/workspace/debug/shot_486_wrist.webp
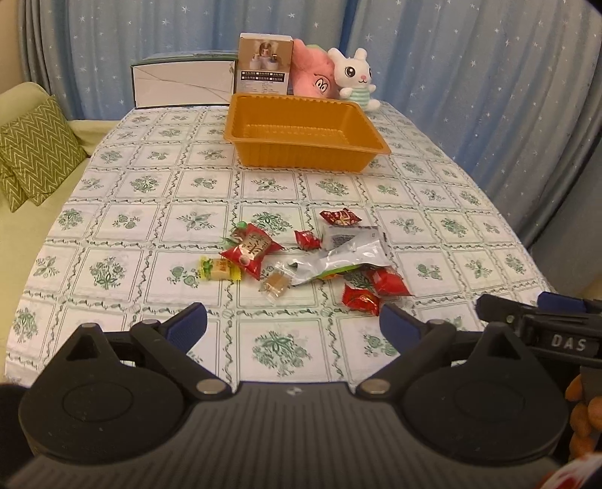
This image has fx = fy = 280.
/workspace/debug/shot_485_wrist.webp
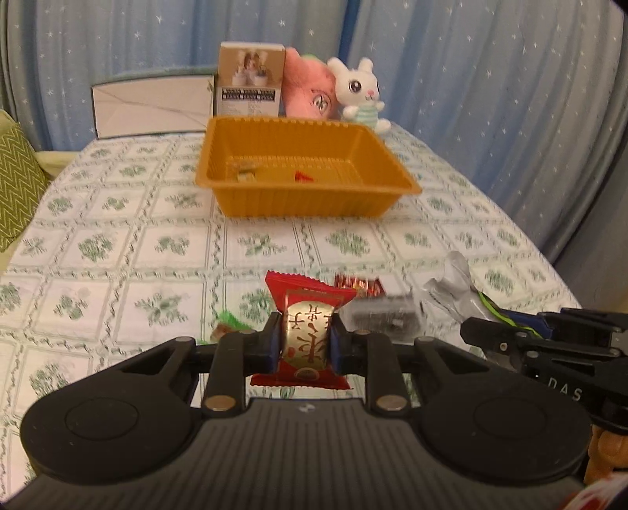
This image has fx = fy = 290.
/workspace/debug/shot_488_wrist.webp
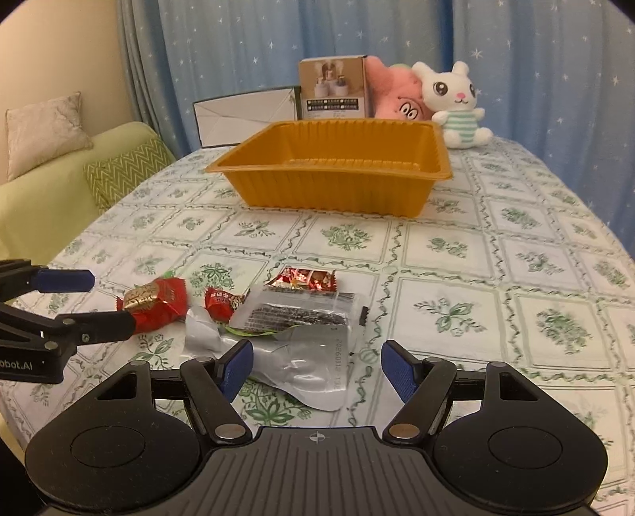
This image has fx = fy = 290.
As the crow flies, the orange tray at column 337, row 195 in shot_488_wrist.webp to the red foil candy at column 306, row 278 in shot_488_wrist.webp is 125mm.
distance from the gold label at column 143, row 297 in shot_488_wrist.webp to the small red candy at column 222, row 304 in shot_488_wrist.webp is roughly 66mm
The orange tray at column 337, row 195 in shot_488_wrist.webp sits 306mm from the camera.
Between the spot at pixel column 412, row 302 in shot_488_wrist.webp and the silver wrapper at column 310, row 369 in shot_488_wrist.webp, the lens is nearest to the silver wrapper at column 310, row 369 in shot_488_wrist.webp.
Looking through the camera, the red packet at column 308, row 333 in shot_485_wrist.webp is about 130mm away.
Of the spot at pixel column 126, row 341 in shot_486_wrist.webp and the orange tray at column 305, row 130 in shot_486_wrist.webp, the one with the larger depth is the orange tray at column 305, row 130 in shot_486_wrist.webp.
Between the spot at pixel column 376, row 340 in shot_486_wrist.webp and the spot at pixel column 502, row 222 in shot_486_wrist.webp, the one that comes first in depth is the spot at pixel column 376, row 340 in shot_486_wrist.webp.
